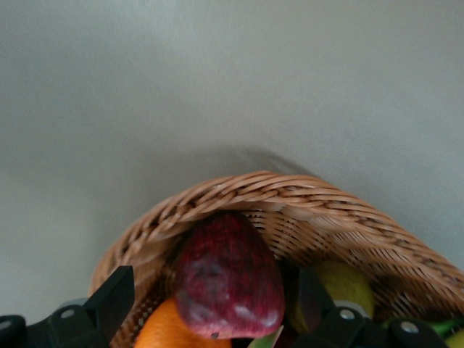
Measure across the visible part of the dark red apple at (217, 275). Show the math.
Physical span ≈ 6.8 cm
Edges: (174, 278), (280, 273)
Span in pixels = √((280 − 174)² + (278 − 273)²) = 106 px
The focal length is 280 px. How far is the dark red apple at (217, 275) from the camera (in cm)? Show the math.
Depth = focal length × physical span ÷ span in pixels = 280 × 6.8 ÷ 106 = 18.0 cm
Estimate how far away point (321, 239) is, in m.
0.222
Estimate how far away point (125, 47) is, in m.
0.213
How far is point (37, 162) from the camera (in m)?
0.234
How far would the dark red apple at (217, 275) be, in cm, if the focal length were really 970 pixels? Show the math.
Depth = focal length × physical span ÷ span in pixels = 970 × 6.8 ÷ 106 = 62.2 cm
